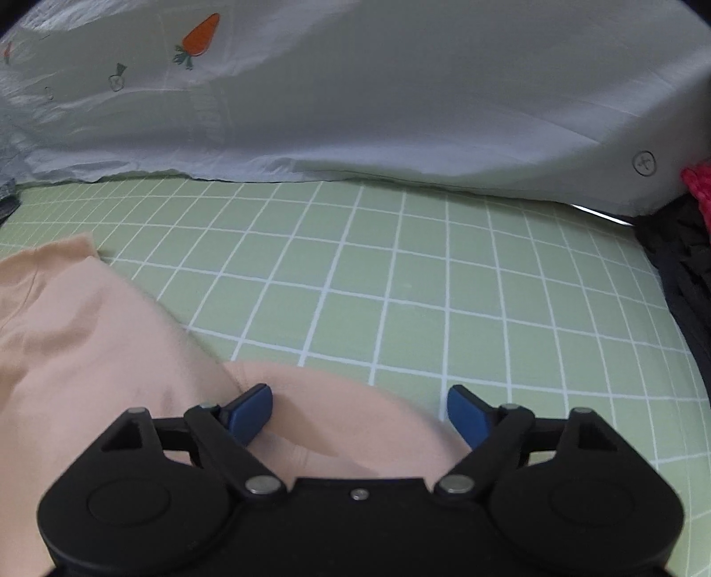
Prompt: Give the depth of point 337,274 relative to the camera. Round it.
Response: 0.21 metres

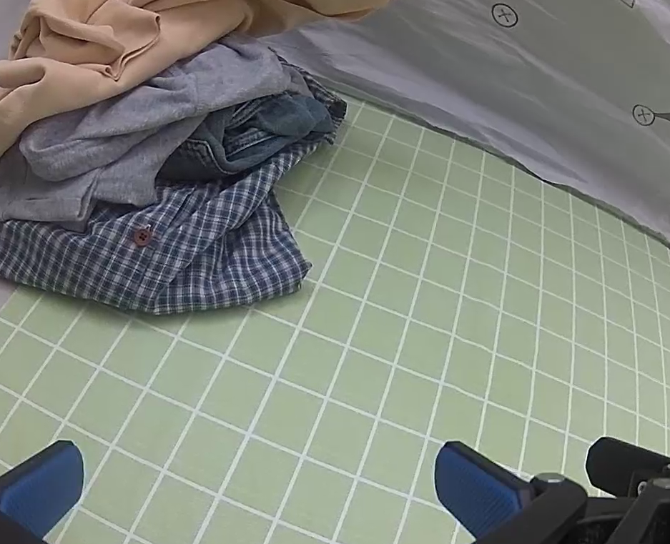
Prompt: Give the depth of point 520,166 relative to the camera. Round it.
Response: 0.60 metres

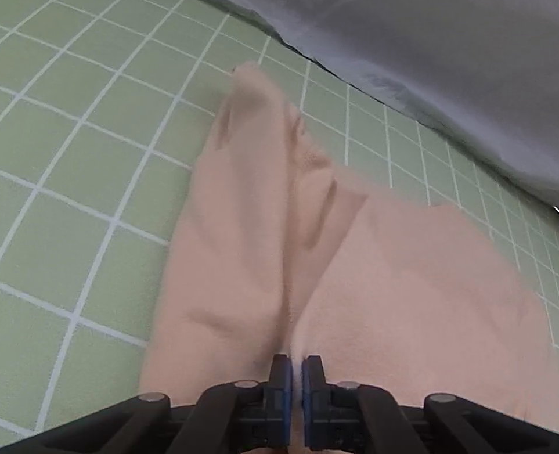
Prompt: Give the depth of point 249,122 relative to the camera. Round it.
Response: 0.21 metres

